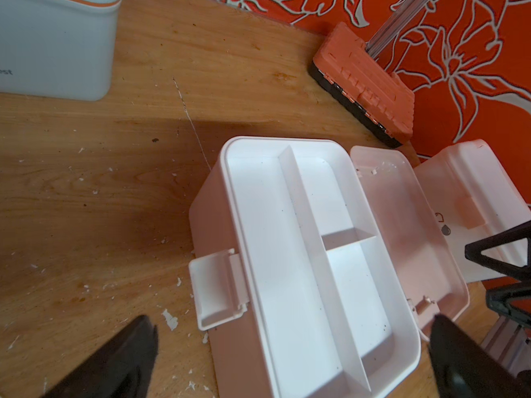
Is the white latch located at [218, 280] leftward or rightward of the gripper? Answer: left
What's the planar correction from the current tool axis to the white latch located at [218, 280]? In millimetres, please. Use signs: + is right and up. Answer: [-55, -66]
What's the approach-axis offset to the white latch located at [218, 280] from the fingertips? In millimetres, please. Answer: 82
